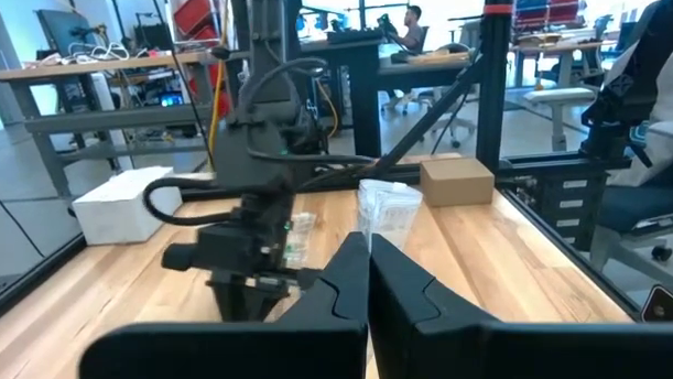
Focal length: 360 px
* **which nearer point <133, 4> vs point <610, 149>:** point <610, 149>
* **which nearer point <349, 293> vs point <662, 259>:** point <349, 293>
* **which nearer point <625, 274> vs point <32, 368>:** point <32, 368>
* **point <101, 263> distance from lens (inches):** 21.3
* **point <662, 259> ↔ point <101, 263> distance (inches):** 77.9
